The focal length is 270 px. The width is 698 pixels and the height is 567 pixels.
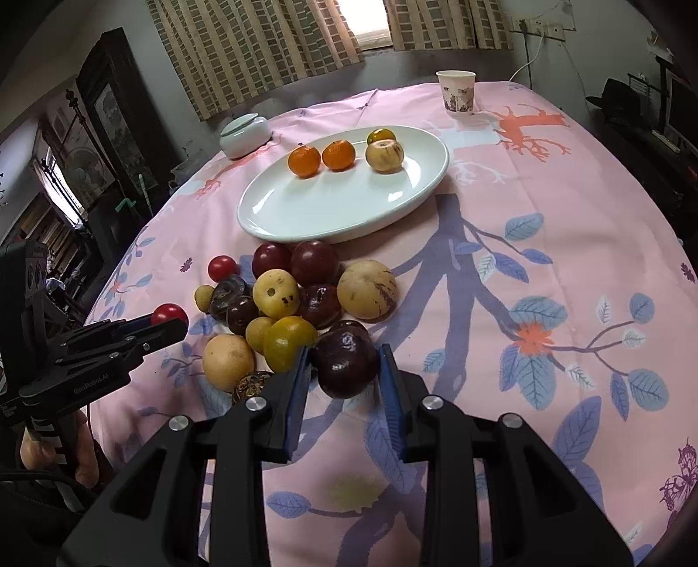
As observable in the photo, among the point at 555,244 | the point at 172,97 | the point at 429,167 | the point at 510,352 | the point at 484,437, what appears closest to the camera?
the point at 484,437

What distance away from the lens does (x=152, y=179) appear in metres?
1.316

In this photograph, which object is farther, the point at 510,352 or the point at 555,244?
the point at 555,244

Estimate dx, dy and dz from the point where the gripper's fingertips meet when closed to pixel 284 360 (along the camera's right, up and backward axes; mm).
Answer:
(-39, -10, -30)

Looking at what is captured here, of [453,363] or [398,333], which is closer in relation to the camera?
[453,363]

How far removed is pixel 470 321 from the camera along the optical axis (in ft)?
0.537

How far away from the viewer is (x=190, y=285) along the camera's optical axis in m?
0.296

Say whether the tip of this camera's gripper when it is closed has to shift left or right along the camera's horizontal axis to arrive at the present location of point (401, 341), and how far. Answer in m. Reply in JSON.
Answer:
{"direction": "right", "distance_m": 0.036}

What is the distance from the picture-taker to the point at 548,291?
0.497ft

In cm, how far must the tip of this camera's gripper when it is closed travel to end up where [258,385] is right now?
7.0

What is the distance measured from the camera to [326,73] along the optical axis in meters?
0.939

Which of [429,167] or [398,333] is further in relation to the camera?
[429,167]

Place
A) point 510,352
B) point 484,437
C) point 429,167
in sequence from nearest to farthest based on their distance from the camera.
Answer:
point 484,437
point 510,352
point 429,167

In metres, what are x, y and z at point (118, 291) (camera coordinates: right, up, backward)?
(-0.420, -0.011, -0.365)

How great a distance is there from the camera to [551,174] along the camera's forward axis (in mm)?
215

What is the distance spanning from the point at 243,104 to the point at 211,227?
3.907ft

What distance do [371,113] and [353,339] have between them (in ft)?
1.804

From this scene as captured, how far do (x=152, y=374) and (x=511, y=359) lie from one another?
322 mm

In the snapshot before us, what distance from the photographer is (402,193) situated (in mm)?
266

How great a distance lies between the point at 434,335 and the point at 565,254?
13.3cm

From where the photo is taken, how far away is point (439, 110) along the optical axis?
1.369 ft

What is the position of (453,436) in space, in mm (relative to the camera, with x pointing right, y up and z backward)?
(29, -41, -60)

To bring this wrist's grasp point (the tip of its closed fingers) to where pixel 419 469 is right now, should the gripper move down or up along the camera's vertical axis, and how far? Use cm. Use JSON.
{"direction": "down", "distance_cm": 6.3}

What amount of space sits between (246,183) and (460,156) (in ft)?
1.172

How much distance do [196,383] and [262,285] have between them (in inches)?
4.23

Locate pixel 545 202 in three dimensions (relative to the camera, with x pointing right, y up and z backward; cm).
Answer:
(19.3, 8.0, -19.8)

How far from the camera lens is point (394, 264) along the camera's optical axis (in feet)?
0.713
